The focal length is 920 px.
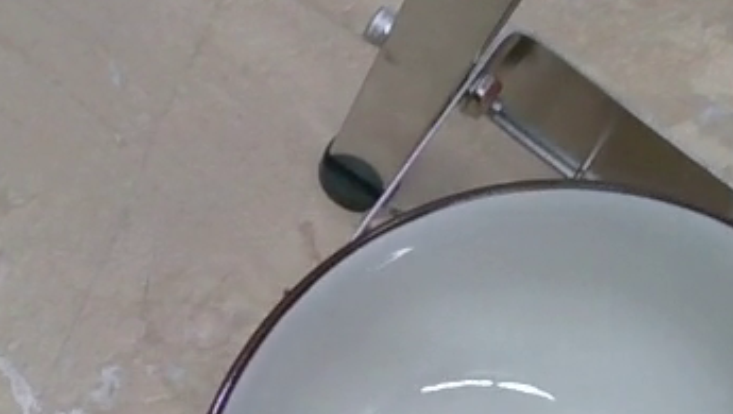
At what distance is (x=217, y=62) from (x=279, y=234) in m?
0.056

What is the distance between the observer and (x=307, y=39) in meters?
0.284

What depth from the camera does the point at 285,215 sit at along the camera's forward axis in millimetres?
260

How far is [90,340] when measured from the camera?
0.756 feet

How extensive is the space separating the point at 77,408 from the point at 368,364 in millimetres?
98

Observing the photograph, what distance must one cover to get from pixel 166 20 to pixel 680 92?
16.7 cm

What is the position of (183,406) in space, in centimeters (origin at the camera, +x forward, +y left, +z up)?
(23.0, 4.8, -5.2)

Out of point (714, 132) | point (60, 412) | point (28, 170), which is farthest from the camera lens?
point (714, 132)

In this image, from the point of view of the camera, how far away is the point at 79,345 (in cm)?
22.9

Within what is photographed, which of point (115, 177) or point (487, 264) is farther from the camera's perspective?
point (115, 177)

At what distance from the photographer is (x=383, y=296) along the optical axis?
0.511ft

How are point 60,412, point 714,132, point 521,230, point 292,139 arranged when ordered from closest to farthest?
point 521,230 → point 60,412 → point 292,139 → point 714,132

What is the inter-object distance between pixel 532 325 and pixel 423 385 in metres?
0.022

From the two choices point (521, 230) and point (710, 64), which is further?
point (710, 64)

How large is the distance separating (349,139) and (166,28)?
2.76 inches

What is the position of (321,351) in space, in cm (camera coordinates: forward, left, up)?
(15.2, 0.8, -2.4)

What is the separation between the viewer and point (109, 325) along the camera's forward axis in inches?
9.19

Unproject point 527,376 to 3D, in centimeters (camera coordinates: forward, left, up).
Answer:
(17.2, -3.0, -3.2)

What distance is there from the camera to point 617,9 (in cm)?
32.2

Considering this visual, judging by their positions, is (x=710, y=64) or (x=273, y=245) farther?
(x=710, y=64)

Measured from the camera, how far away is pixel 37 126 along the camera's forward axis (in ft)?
0.819

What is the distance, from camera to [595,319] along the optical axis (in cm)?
16.9

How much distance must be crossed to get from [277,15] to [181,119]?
47 millimetres
